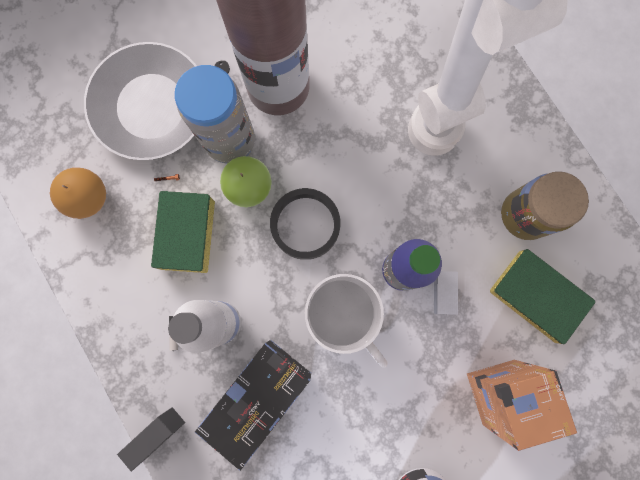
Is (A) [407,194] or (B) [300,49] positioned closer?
(B) [300,49]

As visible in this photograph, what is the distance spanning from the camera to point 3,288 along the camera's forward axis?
1551mm

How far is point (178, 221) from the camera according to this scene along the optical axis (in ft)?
2.13

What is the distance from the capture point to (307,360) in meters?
0.66

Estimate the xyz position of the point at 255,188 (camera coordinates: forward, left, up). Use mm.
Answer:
(638, 81, 64)

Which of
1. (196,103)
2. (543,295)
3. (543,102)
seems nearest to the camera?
(196,103)

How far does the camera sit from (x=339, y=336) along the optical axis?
664mm

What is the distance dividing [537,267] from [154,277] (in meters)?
0.50

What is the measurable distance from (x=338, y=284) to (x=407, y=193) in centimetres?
15.5

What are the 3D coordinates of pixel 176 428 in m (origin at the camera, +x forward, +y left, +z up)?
(0.616, 0.173, -0.227)

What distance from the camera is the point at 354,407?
0.66 meters

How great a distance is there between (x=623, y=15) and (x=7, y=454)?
2341mm

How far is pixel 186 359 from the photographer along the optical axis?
2.180ft

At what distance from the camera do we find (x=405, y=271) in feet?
1.83

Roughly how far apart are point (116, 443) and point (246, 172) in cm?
120.2

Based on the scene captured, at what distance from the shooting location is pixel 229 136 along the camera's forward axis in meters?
0.60

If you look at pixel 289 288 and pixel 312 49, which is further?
pixel 312 49
